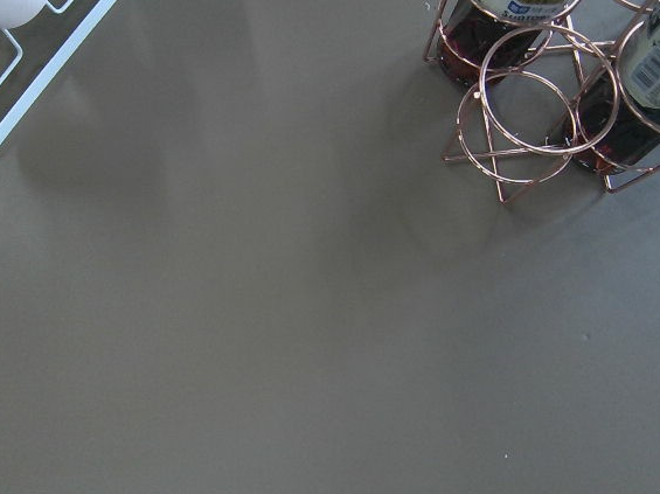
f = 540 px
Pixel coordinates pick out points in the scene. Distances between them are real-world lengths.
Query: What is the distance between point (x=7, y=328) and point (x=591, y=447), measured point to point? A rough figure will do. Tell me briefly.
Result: About 17 inches.
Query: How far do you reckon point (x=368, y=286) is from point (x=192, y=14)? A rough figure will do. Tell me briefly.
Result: Approximately 11 inches.
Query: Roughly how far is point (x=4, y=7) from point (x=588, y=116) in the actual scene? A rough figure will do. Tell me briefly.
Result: Somewhere around 16 inches.
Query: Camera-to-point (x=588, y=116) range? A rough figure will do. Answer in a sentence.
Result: It's 15 inches away.
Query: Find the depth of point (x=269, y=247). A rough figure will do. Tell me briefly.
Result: Looks like 17 inches.
